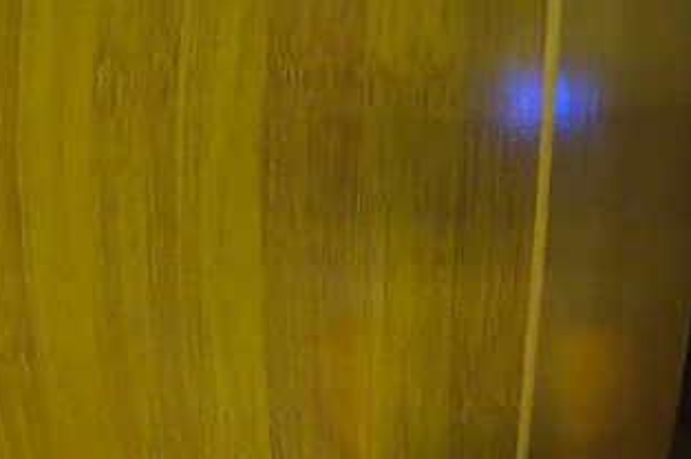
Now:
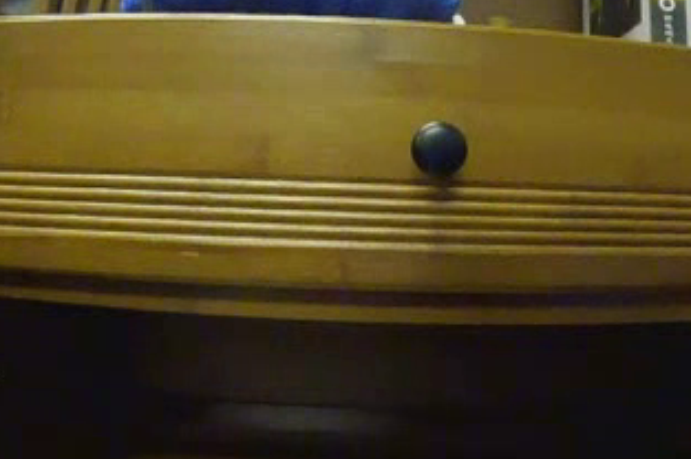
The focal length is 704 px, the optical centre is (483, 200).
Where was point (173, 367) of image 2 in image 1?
hidden
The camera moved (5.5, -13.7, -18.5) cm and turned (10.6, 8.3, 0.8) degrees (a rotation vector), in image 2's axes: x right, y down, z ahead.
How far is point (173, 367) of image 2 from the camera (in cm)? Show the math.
In image 1: hidden, so can't triangulate
Depth by eye: about 63.1 cm
